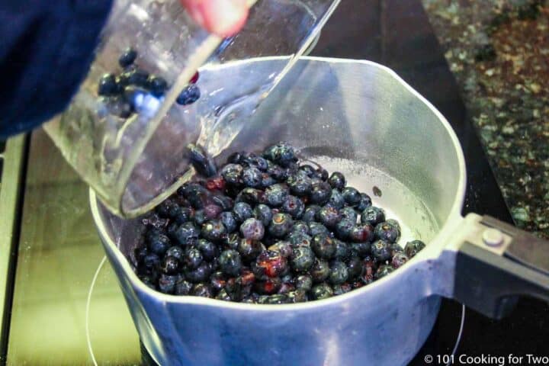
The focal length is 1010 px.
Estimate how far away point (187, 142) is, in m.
0.560
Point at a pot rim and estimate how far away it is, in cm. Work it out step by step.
Pixel: (315, 303)
Opposite edges: (132, 285), (464, 166)
Span in pixels = √((464 − 132)² + (285 − 166)²) = 353 px
Physical span ≈ 16.4 cm
Distance from the camera = focal length × physical span ÷ span in pixels = 1010 × 16.4 ÷ 353 = 46.9 cm
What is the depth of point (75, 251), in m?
0.640
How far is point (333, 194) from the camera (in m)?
0.621
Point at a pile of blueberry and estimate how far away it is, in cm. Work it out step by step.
Pixel: (268, 234)
Opposite edges: (144, 232), (423, 243)
Span in pixels = √((423 − 144)² + (243 − 232)²) = 279 px
Physical span ≈ 16.2 cm
Distance from the camera = focal length × physical span ÷ span in pixels = 1010 × 16.2 ÷ 279 = 58.6 cm
